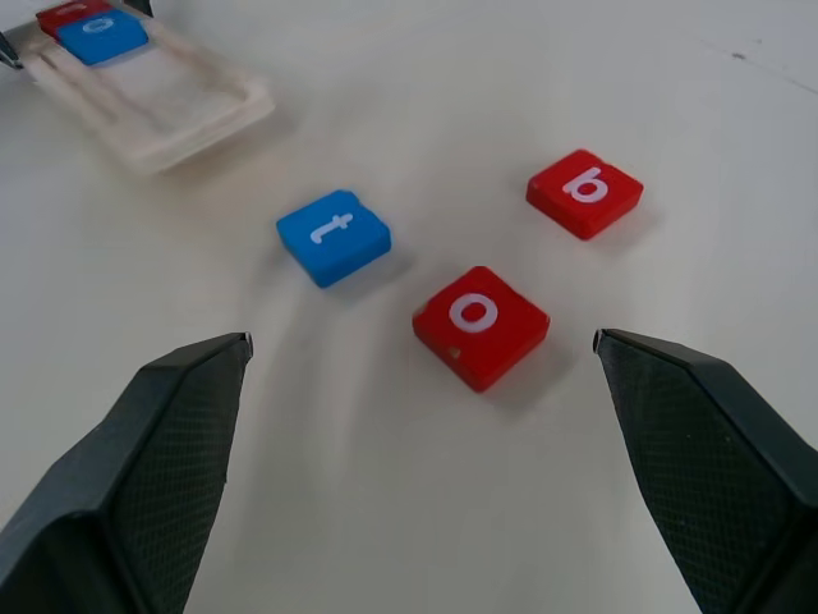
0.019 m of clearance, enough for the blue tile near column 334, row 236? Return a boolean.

false

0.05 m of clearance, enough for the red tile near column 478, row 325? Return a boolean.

true

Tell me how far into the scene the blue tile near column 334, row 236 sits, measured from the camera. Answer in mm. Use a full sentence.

The blue tile near column 334, row 236 has a depth from the camera of 181 mm.

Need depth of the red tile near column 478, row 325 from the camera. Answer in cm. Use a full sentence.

Along the camera's viewing axis, the red tile near column 478, row 325 is 15.6 cm out.

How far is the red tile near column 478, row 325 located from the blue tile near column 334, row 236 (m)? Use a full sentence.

The segment joining the red tile near column 478, row 325 and the blue tile near column 334, row 236 has a length of 0.062 m.

